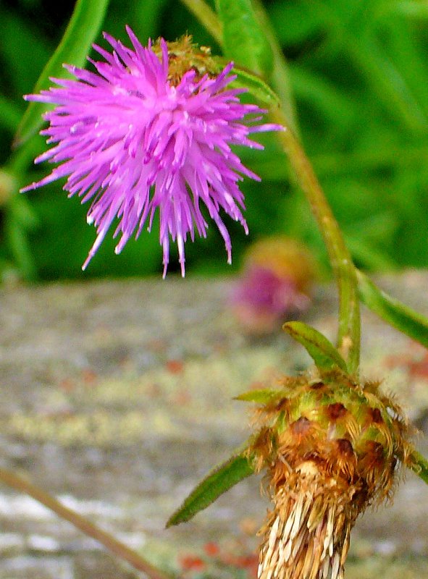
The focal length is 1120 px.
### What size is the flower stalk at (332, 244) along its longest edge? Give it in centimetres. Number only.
3.4

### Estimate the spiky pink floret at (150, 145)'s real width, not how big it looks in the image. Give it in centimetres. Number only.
2.7

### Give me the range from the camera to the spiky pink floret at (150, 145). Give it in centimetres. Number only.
12.6

